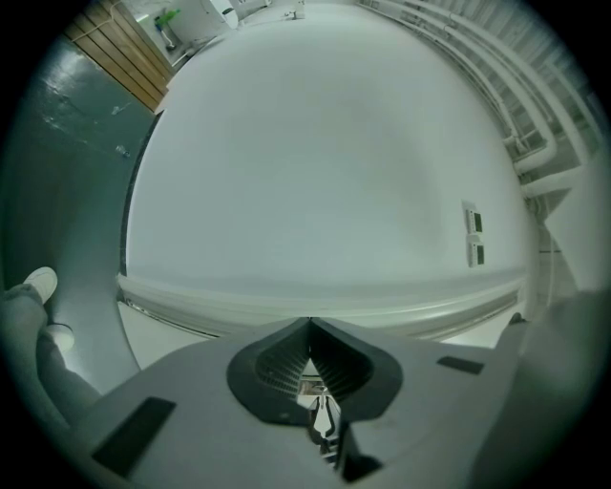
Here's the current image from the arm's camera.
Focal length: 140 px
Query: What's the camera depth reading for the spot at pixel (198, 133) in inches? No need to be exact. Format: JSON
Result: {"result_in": 14}
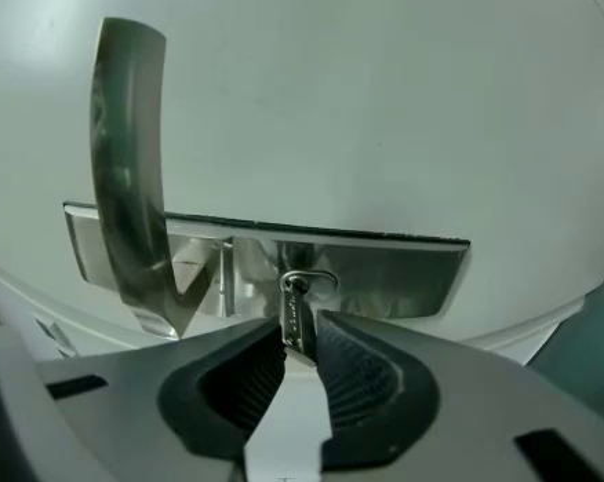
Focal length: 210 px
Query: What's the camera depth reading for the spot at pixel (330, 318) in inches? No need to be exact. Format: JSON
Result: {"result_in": 4}
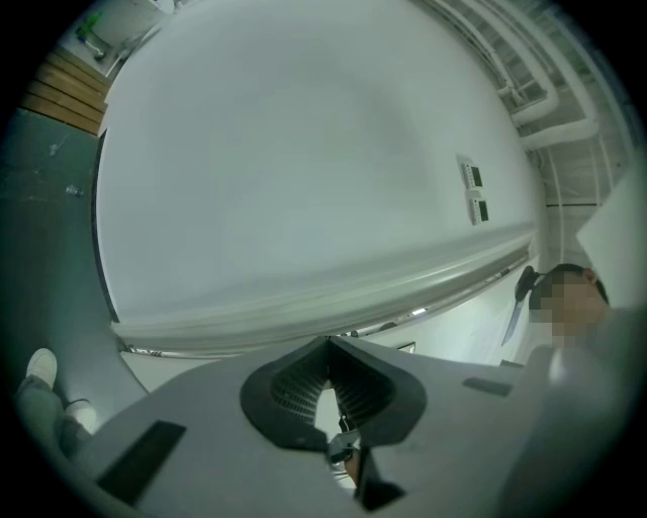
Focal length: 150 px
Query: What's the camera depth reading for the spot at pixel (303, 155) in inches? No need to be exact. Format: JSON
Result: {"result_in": 11}
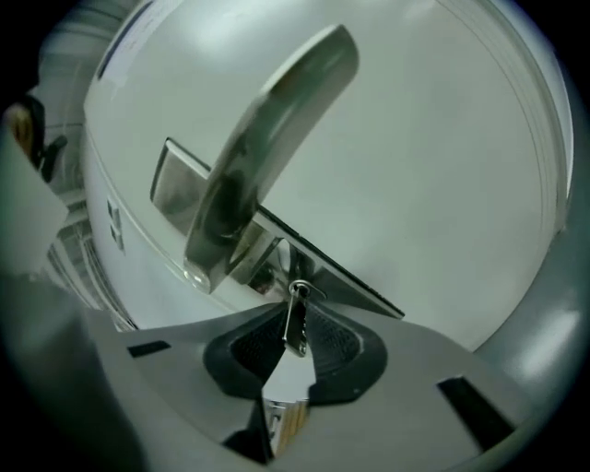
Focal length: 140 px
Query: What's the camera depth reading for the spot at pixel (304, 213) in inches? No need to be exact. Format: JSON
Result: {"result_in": 4}
